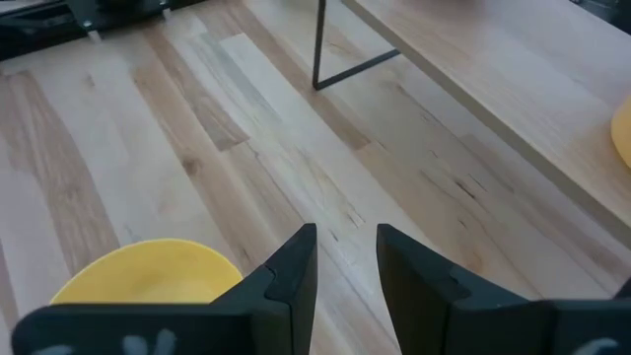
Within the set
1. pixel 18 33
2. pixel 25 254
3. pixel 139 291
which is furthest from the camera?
pixel 18 33

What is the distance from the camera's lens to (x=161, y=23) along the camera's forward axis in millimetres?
487

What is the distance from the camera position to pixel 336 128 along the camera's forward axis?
0.40 metres

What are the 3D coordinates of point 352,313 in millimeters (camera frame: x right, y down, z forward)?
(33, 123, 294)

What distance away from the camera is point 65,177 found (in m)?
0.34

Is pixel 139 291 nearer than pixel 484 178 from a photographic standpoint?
Yes

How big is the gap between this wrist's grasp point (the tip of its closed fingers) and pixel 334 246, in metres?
0.22

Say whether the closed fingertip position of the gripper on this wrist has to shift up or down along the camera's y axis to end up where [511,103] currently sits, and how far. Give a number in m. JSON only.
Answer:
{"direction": "up", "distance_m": 0.076}

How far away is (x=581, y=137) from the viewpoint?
22.6cm

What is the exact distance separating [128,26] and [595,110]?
22.70 inches

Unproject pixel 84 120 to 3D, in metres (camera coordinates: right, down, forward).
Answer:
(-0.280, -0.071, 0.383)

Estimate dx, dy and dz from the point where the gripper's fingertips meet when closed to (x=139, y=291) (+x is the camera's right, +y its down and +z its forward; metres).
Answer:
(-0.132, 0.058, 0.109)

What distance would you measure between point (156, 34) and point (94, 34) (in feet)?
0.26

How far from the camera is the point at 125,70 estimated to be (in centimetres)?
43.1

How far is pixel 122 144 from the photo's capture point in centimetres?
37.0

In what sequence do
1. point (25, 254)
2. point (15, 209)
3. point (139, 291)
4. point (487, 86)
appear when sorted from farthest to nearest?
point (15, 209)
point (25, 254)
point (487, 86)
point (139, 291)

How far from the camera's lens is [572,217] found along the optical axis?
1.186 ft

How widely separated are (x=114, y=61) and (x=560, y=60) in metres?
0.52

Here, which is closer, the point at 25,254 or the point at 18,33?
the point at 25,254

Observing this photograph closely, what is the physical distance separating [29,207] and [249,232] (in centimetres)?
22.7

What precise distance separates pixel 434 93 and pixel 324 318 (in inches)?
13.09

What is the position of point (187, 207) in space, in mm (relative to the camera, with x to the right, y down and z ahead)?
(-134, 30, 336)

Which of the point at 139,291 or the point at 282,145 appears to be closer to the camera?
the point at 139,291

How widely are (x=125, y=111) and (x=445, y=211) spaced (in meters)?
0.40

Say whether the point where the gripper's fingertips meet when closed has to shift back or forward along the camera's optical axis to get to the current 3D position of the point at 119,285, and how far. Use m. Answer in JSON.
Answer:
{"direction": "forward", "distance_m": 0.098}

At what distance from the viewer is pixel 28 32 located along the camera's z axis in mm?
420

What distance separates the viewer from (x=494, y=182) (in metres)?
0.38
